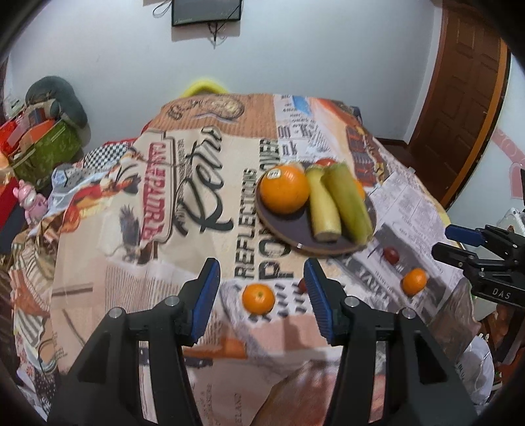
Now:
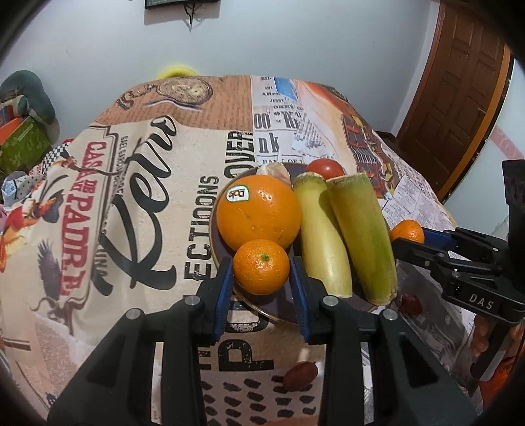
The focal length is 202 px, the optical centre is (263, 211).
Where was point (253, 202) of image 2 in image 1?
[282, 178]
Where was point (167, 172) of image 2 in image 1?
[220, 166]
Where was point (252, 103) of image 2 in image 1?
[275, 118]
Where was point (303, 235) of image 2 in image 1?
[311, 199]
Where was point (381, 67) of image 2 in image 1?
[390, 77]
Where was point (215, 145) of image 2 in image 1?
[251, 149]
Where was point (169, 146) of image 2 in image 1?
[218, 149]
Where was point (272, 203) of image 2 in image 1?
[293, 179]
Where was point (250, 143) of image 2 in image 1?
[276, 148]
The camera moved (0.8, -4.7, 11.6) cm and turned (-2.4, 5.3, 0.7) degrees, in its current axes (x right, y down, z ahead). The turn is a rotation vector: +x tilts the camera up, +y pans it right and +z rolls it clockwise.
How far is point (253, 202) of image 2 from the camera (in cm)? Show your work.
In image 1: (282, 178)
Lens distortion: small
Corrected for the turn = (282, 178) rotated by (2.4, -5.3, -0.7) degrees = (263, 169)
Parallax in y = 169 - 202 = -33 px
Pixels from centre = 169 - 211 = -42 px
Depth = (focal length · move down - pixels from centre · move ahead) / parallax = (202 · (-4.7) - (-42) · 11.6) / (-33) = (-949.4 - (-487.2)) / (-33) = -462.2 / (-33) = 14.0 cm
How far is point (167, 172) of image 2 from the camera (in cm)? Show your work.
In image 1: (220, 166)
Lens distortion: too large to triangulate
Depth ≈ 23.4 cm
